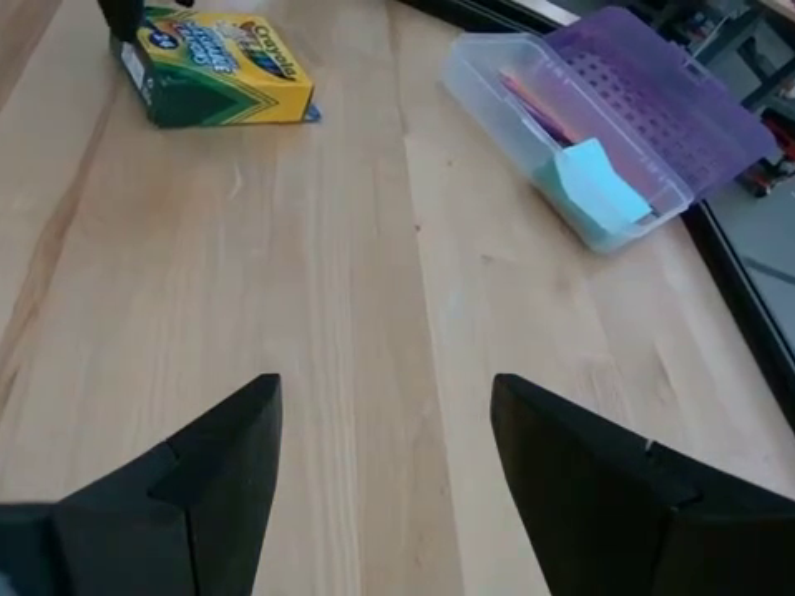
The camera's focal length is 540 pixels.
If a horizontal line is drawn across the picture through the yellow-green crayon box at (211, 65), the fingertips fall below it.
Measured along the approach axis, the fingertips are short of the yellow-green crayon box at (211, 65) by 0.23 metres.
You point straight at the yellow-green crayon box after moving 0.08 metres left and 0.07 metres up.
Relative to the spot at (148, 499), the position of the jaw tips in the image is higher.
